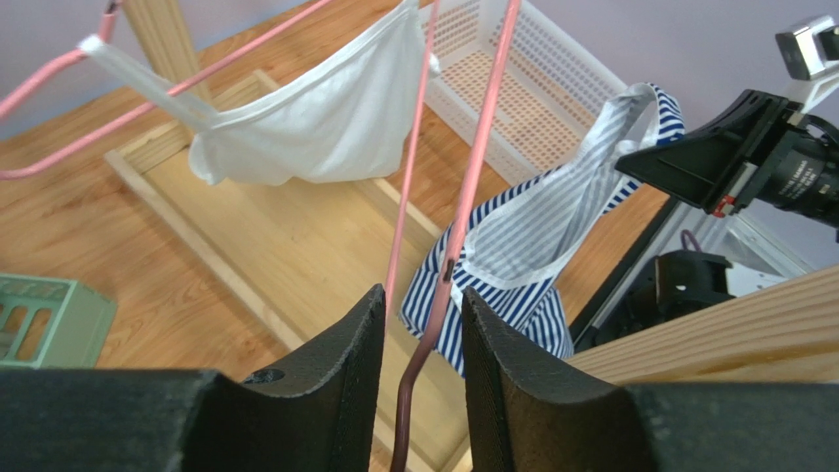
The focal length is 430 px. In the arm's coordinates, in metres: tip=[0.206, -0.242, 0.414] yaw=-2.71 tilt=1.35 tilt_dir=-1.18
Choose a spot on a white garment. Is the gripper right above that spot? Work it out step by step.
White garment: at (260, 146)
Spot straight below the gripper: (364, 406)
Offset right in the image ≈ -0.117 m
Offset up in the image ≈ 0.189 m
Image right, in the arm's axes = (cos(yaw), sin(yaw)) = (cos(-2.71), sin(-2.71)) = (-0.908, -0.418)
Image up, in the arm's axes = (-sin(yaw), cos(yaw)) = (0.418, -0.908)
Move = offset right × image right + offset up × image up = -0.117 × (-0.908, -0.418) + 0.189 × (0.418, -0.908) = (0.185, -0.123) m
Target = tip + move = (0.206, -0.242) + (0.185, -0.123) = (0.391, -0.365) m
Length of the move = √(0.185² + (-0.123)²) = 0.222 m
Lined up (within 0.02 m)? 0.222 ≥ 0.02, so no
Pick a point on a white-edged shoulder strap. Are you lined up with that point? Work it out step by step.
White-edged shoulder strap: at (191, 103)
Spot straight below the gripper: (364, 406)
Offset right in the image ≈ -0.155 m
Offset up in the image ≈ 0.176 m
Image right, in the arm's axes = (cos(yaw), sin(yaw)) = (cos(-2.71), sin(-2.71)) = (-0.908, -0.418)
Image up, in the arm's axes = (-sin(yaw), cos(yaw)) = (0.418, -0.908)
Move = offset right × image right + offset up × image up = -0.155 × (-0.908, -0.418) + 0.176 × (0.418, -0.908) = (0.214, -0.095) m
Target = tip + move = (0.206, -0.242) + (0.214, -0.095) = (0.420, -0.337) m
Length of the move = √(0.214² + (-0.095)²) = 0.234 m
Lined up (within 0.02 m)? 0.234 ≥ 0.02, so no
